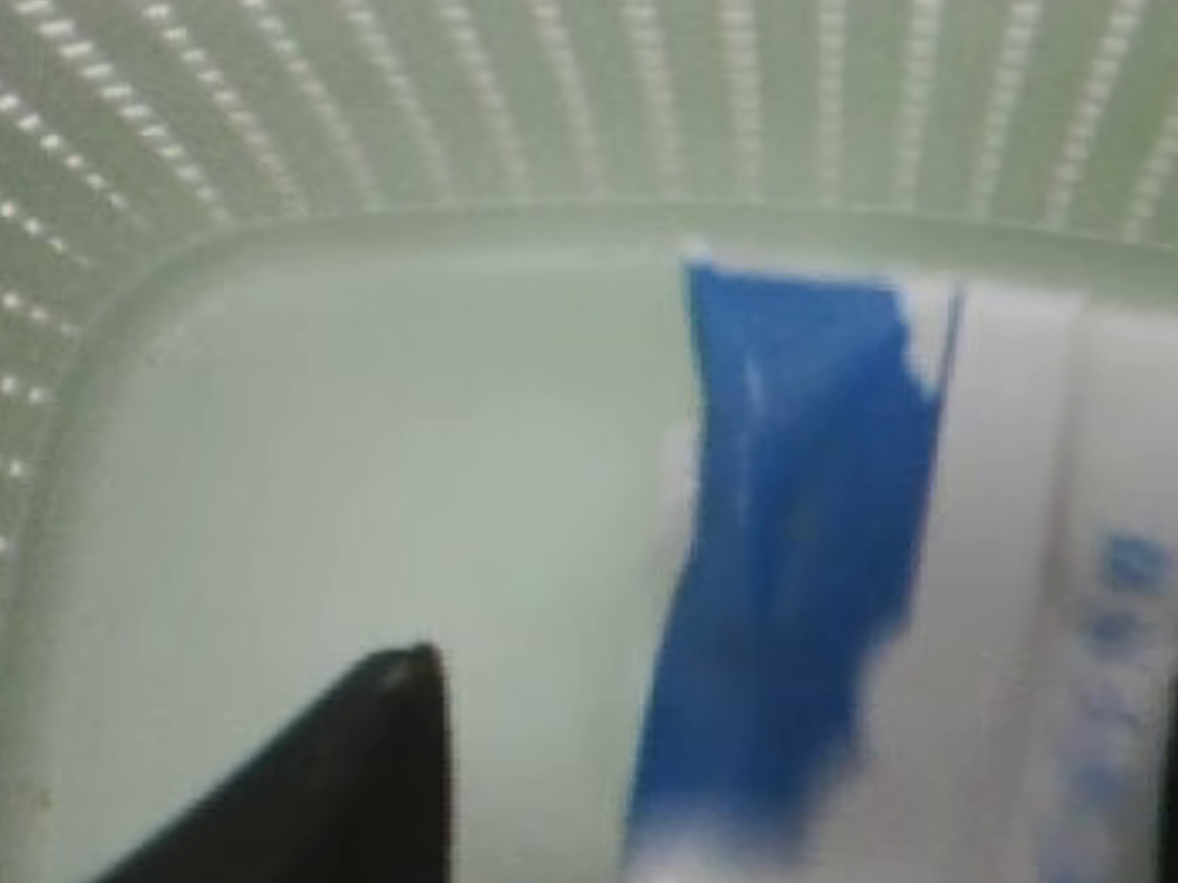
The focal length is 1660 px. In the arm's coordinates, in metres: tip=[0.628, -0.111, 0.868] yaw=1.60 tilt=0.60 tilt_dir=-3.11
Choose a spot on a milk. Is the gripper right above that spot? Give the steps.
Milk: pixel (935, 651)
Where the gripper would land: (791, 767)
Offset right in the picture ≈ 0.019 m
Offset up in the picture ≈ 0.015 m
Picture right, in the arm's axes = (cos(yaw), sin(yaw)) = (cos(1.60), sin(1.60)) = (-0.029, 1.000)
Picture up, in the arm's axes = (-sin(yaw), cos(yaw)) = (-1.000, -0.029)
Move = offset right · picture right + offset up · picture up = 0.019 · (-0.029, 1.000) + 0.015 · (-1.000, -0.029) = (-0.016, 0.019) m
New position = tip + move = (0.628, -0.111) + (-0.016, 0.019) = (0.612, -0.092) m
Distance to move = √((-0.016)² + 0.019²) = 0.025 m
Lined up (within 0.02 m)? 0.025 ≥ 0.02, so no
